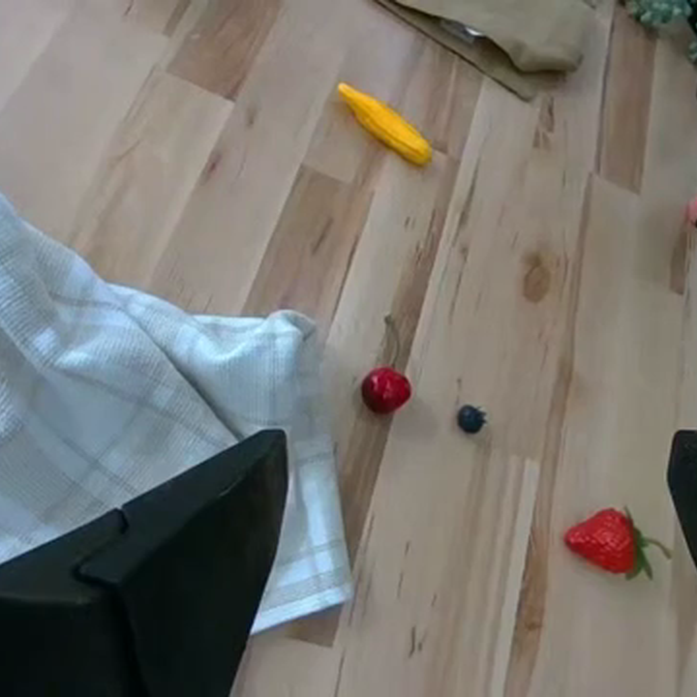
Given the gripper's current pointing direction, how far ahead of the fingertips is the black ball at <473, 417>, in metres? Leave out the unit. 0.200
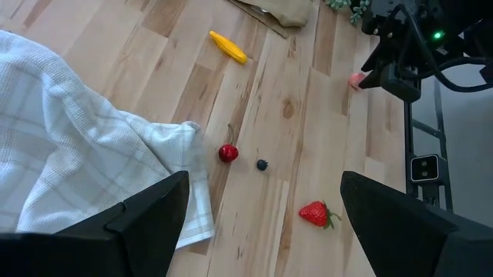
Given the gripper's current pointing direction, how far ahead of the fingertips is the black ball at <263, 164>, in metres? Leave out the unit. 0.201
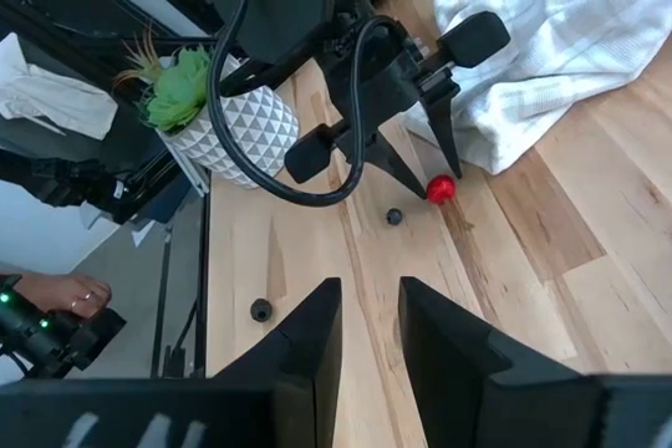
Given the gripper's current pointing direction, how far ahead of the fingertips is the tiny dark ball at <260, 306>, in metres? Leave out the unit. 0.273
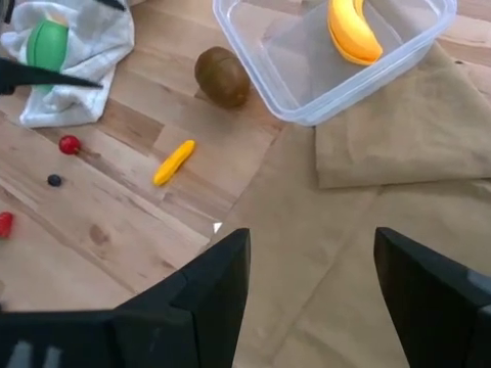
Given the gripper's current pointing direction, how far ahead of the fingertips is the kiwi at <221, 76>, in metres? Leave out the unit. 0.260
